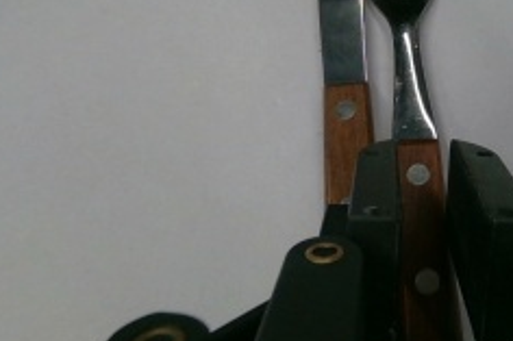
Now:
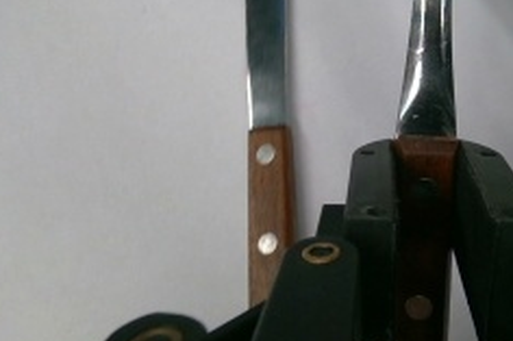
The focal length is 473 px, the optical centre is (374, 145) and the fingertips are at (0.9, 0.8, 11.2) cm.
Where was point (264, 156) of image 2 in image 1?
[344, 113]
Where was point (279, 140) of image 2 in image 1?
[360, 96]
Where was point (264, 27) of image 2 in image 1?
out of view
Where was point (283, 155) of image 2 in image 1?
[365, 112]
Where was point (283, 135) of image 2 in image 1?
[365, 91]
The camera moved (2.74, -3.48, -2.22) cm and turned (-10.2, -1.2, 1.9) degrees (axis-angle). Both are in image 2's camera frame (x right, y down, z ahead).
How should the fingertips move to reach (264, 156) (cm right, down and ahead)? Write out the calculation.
In image 1: (344, 113)
Lens distortion: small
Corrected for the turn = (344, 113) rotated by (10.2, 1.2, -1.9) degrees = (351, 27)
Disparity in y = 27 - 156 = -129 px
Pixels from centre = 27 - 145 = -118 px
Depth = (focal length · move down - pixels from centre · move ahead) / disparity = (473 · (-3.48) - (-118) · (-2.22)) / (-129) = (-1646.04 - 261.96) / (-129) = -1908 / (-129) = 14.8 cm
Right of the camera = (x - centre x) · depth / focal length = (264 - 374) · 14.8 / 473 = -3.4 cm
Down from the camera = (y - centre y) · depth / focal length = (156 - 145) · 14.8 / 473 = 0.3 cm
From the fingertips = (right, down, depth) - fingertips = (-3.4, 0.3, 14.8) - (0.9, 0.8, 11.2) = (-4.3, -0.5, 3.6) cm
If I closed now, would that point be between the fingertips? no
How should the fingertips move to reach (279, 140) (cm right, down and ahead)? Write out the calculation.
In image 1: (360, 96)
Lens distortion: small
Corrected for the turn = (360, 96) rotated by (10.2, 1.2, -1.9) degrees = (367, 9)
Disparity in y = 9 - 140 = -131 px
Pixels from centre = 9 - 145 = -136 px
Depth = (focal length · move down - pixels from centre · move ahead) / disparity = (473 · (-3.48) - (-136) · (-2.22)) / (-131) = (-1646.04 - 301.92) / (-131) = -1947.96 / (-131) = 14.9 cm
Right of the camera = (x - centre x) · depth / focal length = (279 - 374) · 14.9 / 473 = -3.0 cm
Down from the camera = (y - centre y) · depth / focal length = (140 - 145) · 14.9 / 473 = -0.2 cm
From the fingertips = (right, down, depth) - fingertips = (-3.0, -0.2, 14.9) - (0.9, 0.8, 11.2) = (-3.9, -1.0, 3.7) cm
If I closed now, would that point be between the fingertips? no
